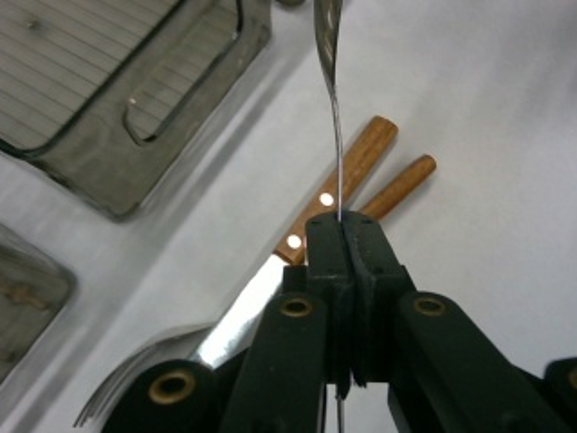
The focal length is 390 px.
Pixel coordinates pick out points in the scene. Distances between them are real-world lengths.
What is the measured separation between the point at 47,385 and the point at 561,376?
0.20m

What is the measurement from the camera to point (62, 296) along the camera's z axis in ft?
0.62

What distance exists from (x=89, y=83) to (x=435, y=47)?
0.21m

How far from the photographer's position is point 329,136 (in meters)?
0.22

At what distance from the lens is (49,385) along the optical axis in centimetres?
18.2

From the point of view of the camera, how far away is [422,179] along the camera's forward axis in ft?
0.64

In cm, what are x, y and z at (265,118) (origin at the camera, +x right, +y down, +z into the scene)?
(-1.3, -5.7, 22.6)

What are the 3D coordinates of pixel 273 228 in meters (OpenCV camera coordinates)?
(-0.008, 0.006, 0.204)

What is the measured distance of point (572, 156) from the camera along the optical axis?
214 mm

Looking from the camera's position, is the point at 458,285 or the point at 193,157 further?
the point at 193,157

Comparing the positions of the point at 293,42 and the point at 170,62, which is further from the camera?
the point at 293,42

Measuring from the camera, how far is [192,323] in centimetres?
18.9

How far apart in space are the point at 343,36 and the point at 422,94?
6.3cm

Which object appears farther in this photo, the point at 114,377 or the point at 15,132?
the point at 15,132

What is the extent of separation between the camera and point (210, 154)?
0.22m

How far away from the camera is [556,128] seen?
22.0 centimetres

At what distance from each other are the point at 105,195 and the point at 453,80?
0.669 ft
